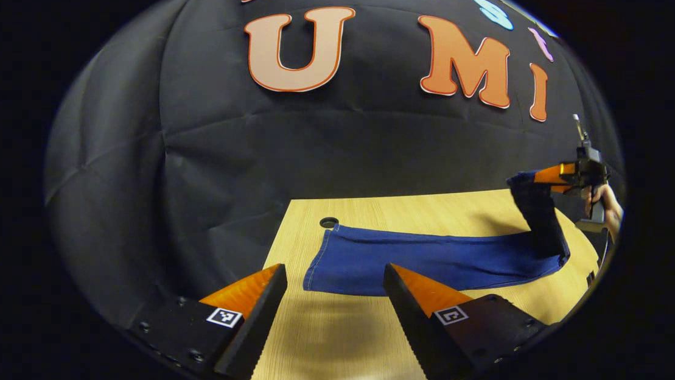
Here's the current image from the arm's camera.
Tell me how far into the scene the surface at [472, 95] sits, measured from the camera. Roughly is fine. Its depth is about 0.41 meters.
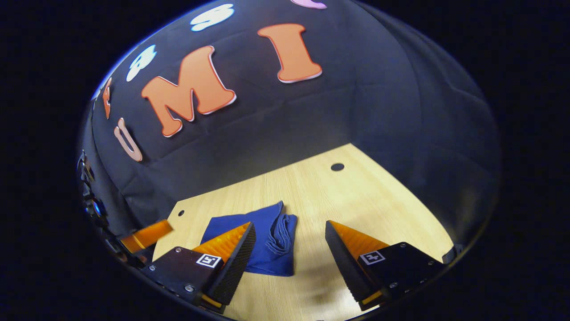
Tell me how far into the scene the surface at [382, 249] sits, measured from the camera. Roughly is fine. Its depth is about 0.07 meters.
